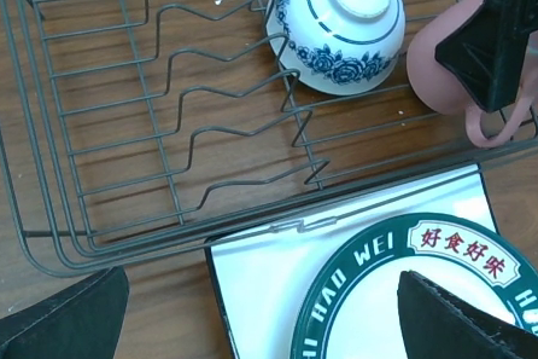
Hey, is the small blue-and-white patterned bowl at pixel (339, 10) within 10 cm of your fingertips right now?
=> nope
Tell me the gap between the fingertips and the pink mug at pixel (436, 86). Measure in cm. Reply in plain English.
=> 29.3 cm in a straight line.
